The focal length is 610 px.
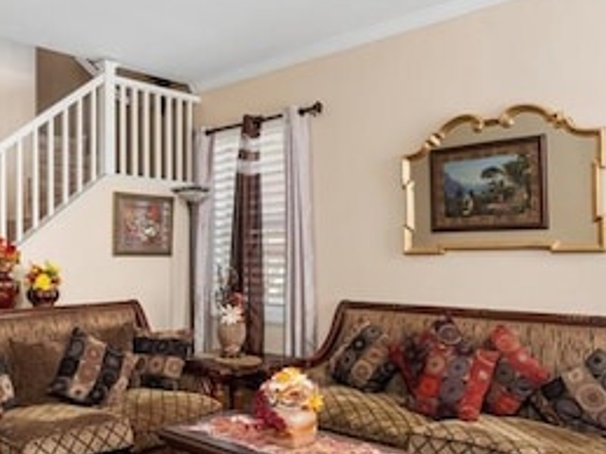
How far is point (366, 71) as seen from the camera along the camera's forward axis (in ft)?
14.8

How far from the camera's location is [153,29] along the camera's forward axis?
4279mm

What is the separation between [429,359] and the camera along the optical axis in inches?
139

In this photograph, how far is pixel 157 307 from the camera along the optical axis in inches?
200

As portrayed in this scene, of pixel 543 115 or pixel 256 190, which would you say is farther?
pixel 256 190

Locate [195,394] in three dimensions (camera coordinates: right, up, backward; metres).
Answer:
(-0.69, -1.05, -3.67)

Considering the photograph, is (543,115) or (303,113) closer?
(543,115)

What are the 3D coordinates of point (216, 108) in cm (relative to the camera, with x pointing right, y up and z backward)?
(-82, 103, -546)

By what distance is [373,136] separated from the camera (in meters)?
4.45

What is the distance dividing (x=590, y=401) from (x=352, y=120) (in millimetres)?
2329

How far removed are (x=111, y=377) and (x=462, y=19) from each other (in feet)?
10.0

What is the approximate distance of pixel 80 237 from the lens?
4466mm

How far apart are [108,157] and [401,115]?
7.23ft

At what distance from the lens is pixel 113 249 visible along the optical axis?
15.4ft

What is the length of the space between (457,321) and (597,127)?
1.28 meters

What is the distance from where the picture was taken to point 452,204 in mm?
4090

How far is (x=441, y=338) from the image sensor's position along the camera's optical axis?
3636mm

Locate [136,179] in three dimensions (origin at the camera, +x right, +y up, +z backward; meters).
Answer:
(-1.40, 0.39, -4.91)

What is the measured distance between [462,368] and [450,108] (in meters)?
1.65

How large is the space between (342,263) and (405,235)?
54cm
